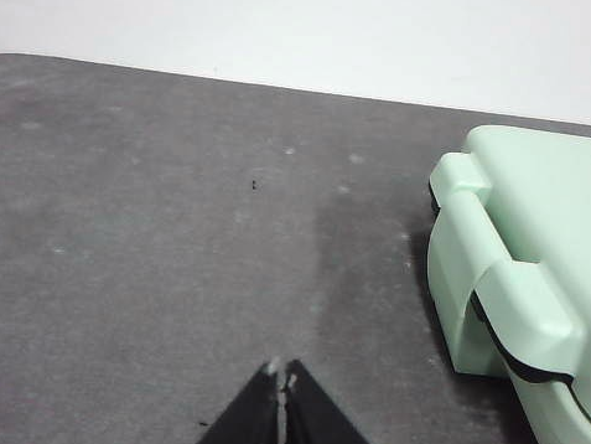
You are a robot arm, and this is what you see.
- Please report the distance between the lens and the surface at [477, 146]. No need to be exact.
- I'd estimate 359 mm.
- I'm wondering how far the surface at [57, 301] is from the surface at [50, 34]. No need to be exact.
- About 483 mm.
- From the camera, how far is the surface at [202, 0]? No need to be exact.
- Estimated at 663 mm.
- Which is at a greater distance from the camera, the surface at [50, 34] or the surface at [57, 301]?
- The surface at [50, 34] sits farther back.
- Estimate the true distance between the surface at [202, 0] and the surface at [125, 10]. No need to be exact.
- 91 mm
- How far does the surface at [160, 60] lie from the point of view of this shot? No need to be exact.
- About 693 mm.
